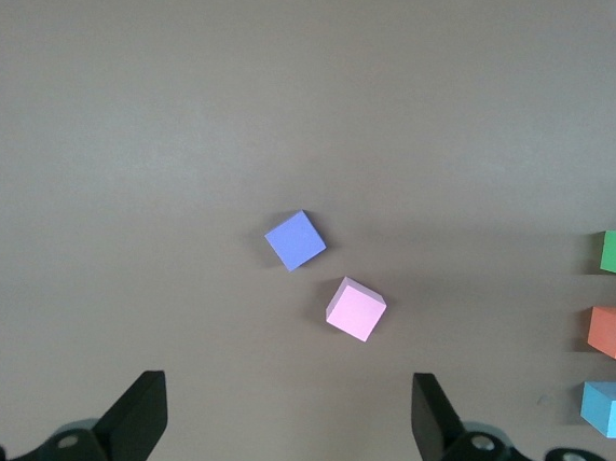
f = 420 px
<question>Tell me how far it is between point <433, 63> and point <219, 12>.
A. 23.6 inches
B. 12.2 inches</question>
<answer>B. 12.2 inches</answer>
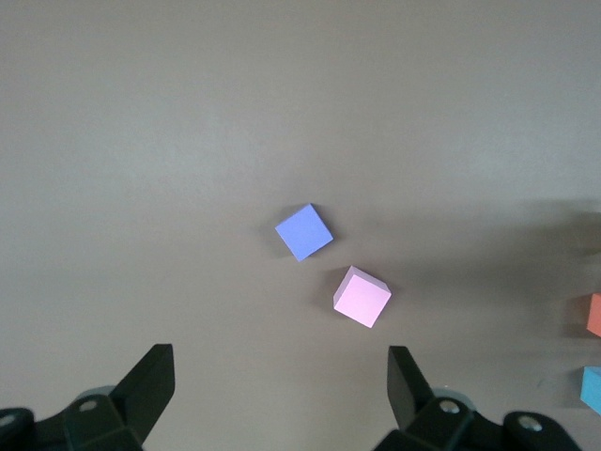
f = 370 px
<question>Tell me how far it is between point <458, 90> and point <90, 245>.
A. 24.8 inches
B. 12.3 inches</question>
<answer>A. 24.8 inches</answer>
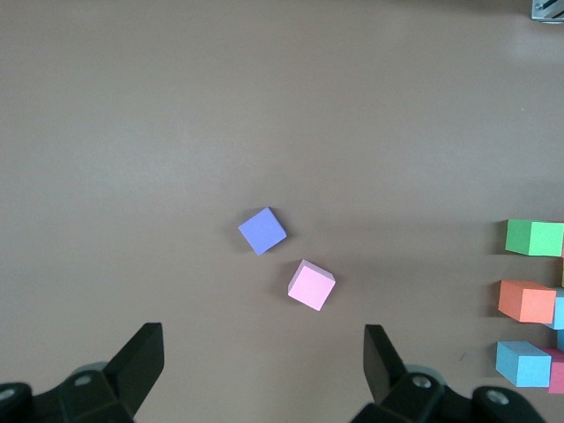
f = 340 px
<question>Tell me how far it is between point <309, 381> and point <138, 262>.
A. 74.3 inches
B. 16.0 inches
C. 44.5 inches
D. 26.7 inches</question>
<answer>B. 16.0 inches</answer>
